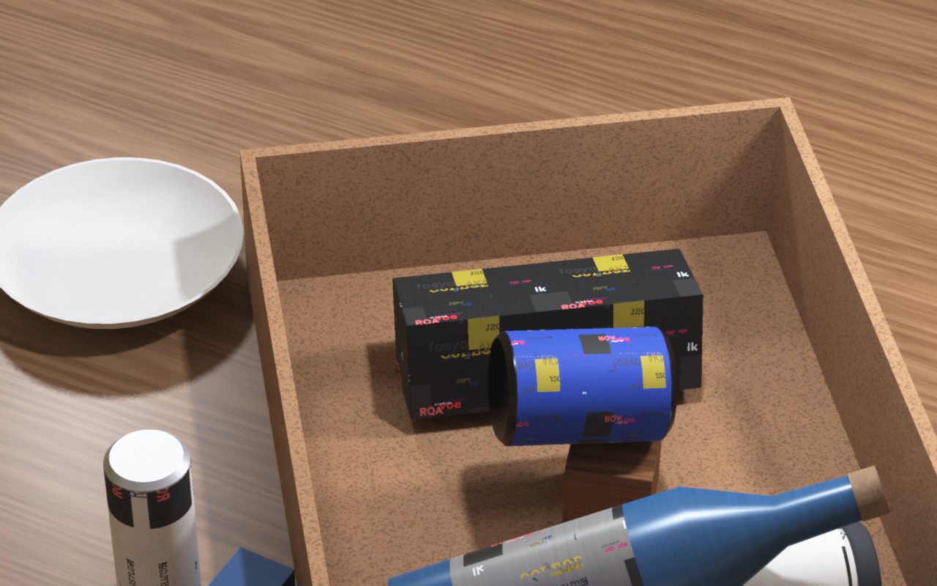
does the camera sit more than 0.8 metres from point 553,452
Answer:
yep
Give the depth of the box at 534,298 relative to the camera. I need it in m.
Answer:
It's 1.78 metres away.
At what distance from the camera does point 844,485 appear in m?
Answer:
About 1.56 metres from the camera.
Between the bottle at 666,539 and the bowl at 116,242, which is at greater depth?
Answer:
That would be the bowl.
